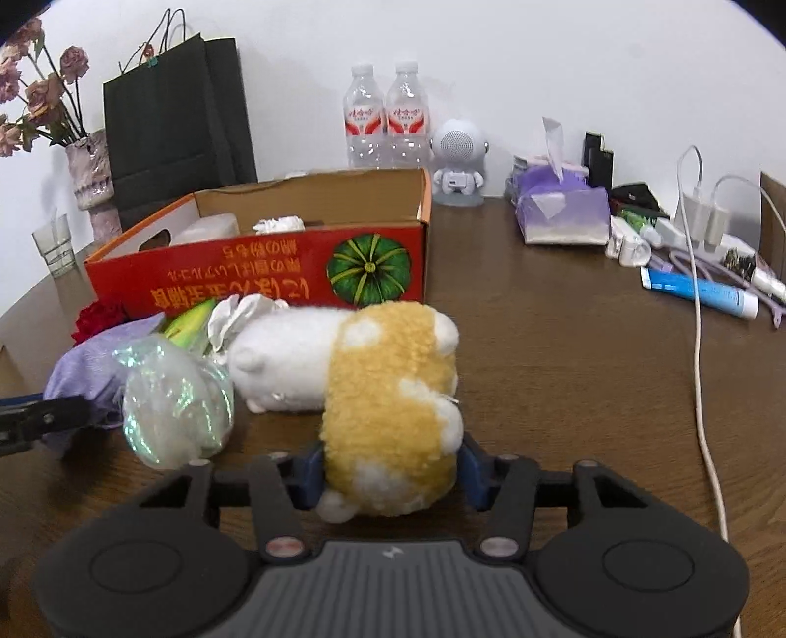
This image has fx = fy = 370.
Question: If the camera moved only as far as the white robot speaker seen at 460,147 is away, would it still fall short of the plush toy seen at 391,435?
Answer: no

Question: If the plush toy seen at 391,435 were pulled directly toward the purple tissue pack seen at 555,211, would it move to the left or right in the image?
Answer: right

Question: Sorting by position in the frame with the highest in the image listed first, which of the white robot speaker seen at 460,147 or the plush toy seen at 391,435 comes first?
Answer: the white robot speaker

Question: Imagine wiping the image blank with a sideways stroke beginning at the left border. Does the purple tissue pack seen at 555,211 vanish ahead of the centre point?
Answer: no

